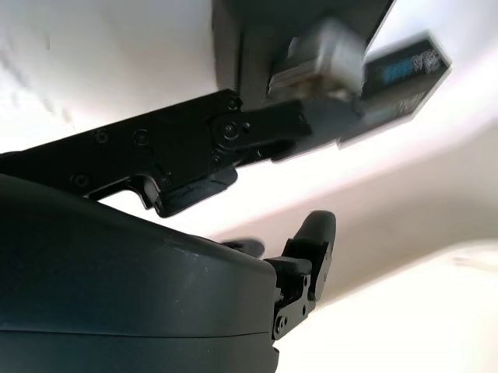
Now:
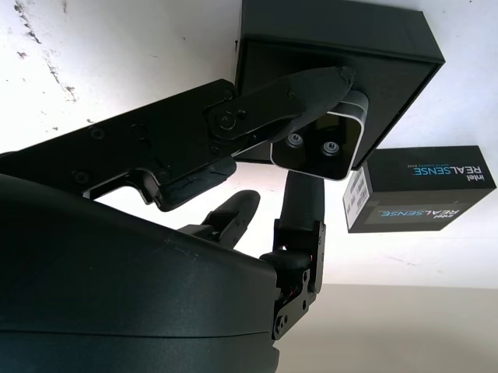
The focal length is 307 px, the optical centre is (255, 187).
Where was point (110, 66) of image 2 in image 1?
[100, 86]
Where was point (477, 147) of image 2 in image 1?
[428, 38]
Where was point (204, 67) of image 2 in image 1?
[186, 56]
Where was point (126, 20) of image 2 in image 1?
[107, 39]
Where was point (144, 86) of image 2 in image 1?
[134, 92]
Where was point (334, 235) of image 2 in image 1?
[322, 157]
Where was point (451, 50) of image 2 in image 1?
out of view
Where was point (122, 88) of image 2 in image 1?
[114, 101]
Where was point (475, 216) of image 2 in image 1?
[434, 96]
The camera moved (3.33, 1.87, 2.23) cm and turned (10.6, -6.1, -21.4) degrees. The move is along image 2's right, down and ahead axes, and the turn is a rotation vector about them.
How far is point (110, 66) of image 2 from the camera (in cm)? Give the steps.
In image 1: (100, 86)
Lens distortion: small
Corrected for the turn = (100, 86) rotated by (-10.6, 6.1, 21.4) degrees = (178, 109)
Shift in x = 178 - 110 = 68 px
Pixels from centre = 178 - 255 = -77 px
Depth = (focal length · move right - pixels from centre · move ahead) / shift = (307 · 3.33 - (-77) · 2.23) / 68 = (1022.31 - (-171.71)) / 68 = 1194.02 / 68 = 17.6 cm
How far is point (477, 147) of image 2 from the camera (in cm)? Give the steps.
In image 1: (428, 38)
Lens distortion: small
Corrected for the turn = (428, 38) rotated by (-10.6, 6.1, 21.4) degrees = (497, 172)
Shift in y = 172 - 147 = 25 px
Pixels from centre = 172 - 187 = -15 px
Depth = (focal length · move down - pixels from centre · move ahead) / shift = (307 · 1.87 - (-15) · 2.23) / 25 = (574.09 - (-33.45)) / 25 = 607.54 / 25 = 24.3 cm
